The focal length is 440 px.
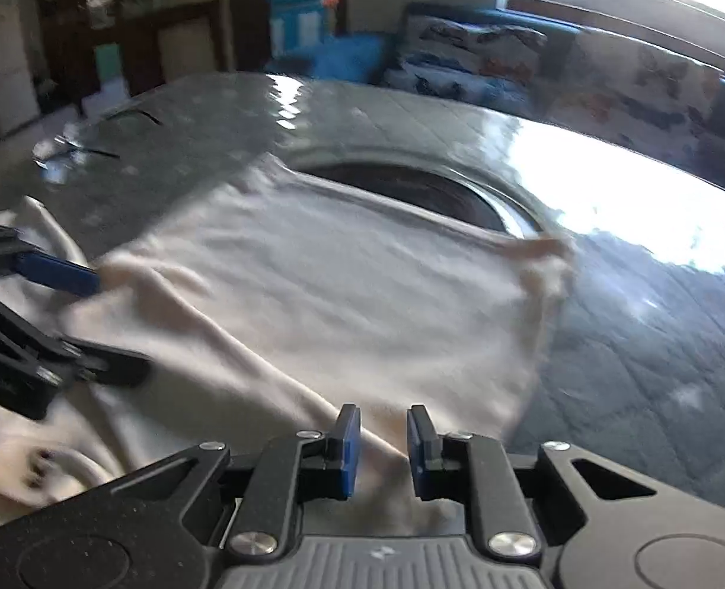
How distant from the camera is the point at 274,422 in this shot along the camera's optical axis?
176 mm

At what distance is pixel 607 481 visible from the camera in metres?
0.070

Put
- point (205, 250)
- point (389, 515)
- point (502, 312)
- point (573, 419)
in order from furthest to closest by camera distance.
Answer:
1. point (205, 250)
2. point (502, 312)
3. point (573, 419)
4. point (389, 515)

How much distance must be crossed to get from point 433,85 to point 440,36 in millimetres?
267

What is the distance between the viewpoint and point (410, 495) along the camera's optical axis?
14.8 cm

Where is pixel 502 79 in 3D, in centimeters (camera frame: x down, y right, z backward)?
(-85.2, 54.0, -151.4)

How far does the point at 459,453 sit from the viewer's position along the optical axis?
0.092 m

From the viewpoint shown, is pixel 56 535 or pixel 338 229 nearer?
pixel 56 535

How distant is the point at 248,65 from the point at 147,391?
9.497 ft

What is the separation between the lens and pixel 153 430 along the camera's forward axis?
18.0 centimetres

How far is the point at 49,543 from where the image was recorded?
4.5 centimetres

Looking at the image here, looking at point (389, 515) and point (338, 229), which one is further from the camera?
point (338, 229)

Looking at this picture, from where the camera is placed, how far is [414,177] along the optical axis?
382 millimetres

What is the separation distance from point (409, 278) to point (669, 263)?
0.704 feet

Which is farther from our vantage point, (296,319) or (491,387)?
(296,319)

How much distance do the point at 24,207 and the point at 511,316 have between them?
18.60 inches

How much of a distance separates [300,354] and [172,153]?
0.344 metres

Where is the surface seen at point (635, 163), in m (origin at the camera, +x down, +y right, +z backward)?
(-0.158, 0.319, -0.429)

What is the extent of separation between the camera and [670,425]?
181 mm

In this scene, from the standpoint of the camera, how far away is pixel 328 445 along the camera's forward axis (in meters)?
0.098

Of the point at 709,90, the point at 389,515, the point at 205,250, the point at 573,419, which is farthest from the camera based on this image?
the point at 709,90

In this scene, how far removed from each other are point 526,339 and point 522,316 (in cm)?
2.0

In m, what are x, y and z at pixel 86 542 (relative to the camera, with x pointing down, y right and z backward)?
(0.036, -0.042, -0.048)
